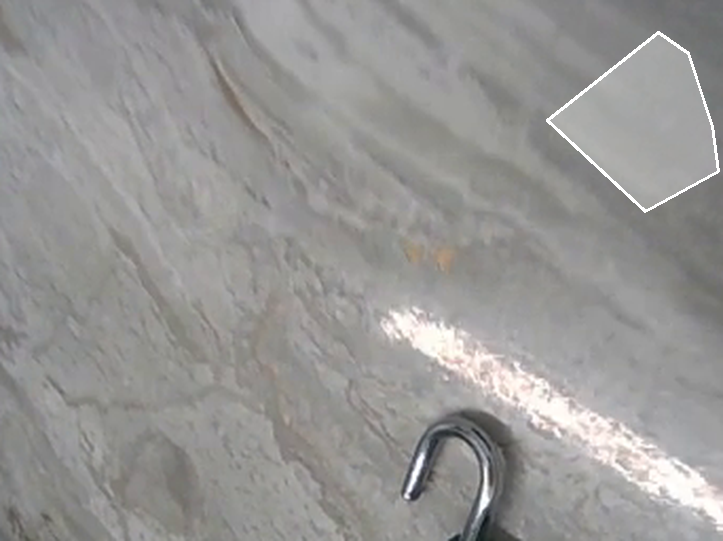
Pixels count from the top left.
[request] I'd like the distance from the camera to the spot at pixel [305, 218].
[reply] 7.1 in.
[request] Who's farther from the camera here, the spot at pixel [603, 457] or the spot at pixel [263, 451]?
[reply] The spot at pixel [263, 451].
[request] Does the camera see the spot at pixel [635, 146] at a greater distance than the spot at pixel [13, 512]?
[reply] No.
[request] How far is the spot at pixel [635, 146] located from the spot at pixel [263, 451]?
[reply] 4.5 in.
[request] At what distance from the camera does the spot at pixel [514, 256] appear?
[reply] 6.0 in.
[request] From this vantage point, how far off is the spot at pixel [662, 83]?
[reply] 5.2 in.
